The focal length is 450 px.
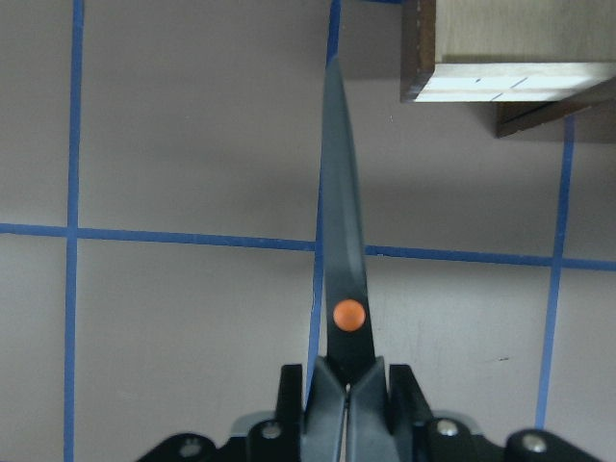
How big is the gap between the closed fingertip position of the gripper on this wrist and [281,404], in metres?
0.039

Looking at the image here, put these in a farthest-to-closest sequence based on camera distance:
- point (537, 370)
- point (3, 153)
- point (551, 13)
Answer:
point (537, 370) > point (3, 153) > point (551, 13)

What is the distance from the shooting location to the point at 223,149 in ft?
1.399

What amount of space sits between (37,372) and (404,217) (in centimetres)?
39.4

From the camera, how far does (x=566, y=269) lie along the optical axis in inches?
17.59

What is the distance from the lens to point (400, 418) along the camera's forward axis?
135 millimetres

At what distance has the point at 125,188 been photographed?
42.7cm

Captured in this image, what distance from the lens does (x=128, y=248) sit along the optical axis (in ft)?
1.415

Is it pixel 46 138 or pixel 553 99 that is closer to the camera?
pixel 553 99

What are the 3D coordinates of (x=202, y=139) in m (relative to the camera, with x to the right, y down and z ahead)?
(-0.105, -0.087, 0.425)

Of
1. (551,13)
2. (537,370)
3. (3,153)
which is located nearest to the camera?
(551,13)

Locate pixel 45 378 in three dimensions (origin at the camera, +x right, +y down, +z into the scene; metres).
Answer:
(-0.264, 0.147, 0.439)

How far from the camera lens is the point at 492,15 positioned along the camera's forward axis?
30.4 cm

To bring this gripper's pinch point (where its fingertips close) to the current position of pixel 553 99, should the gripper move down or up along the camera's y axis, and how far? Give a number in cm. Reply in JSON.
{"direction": "up", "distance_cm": 15.2}

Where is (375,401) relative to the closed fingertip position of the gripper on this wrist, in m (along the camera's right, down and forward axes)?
(0.008, -0.004, -0.019)

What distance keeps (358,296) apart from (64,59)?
0.406 m

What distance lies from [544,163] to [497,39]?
178 mm

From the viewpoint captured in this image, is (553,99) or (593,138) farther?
(593,138)

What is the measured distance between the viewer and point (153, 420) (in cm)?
44.6

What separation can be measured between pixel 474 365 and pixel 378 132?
0.831 feet

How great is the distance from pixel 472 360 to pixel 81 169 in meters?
0.428

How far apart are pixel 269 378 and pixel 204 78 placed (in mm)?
300

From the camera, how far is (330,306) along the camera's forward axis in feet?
0.505

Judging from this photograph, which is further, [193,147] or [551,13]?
[193,147]

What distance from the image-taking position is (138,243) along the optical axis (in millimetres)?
431

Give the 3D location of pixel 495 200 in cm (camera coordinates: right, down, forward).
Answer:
(18.0, -2.9, 43.9)

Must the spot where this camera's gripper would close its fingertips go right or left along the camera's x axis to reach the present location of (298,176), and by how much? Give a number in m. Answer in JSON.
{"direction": "left", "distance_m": 0.025}
